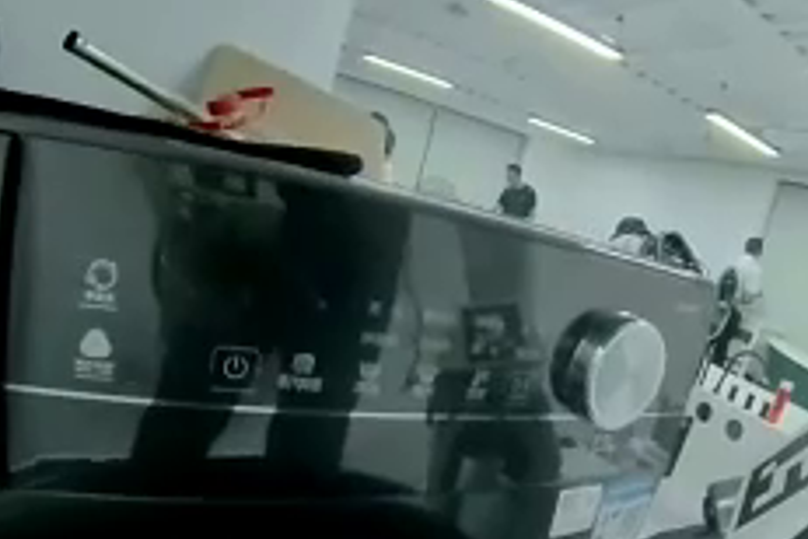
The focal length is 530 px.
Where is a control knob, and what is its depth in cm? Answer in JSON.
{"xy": [610, 369], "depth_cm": 27.8}
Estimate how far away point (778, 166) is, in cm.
529.9
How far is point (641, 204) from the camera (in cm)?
587.9
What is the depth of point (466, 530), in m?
0.276
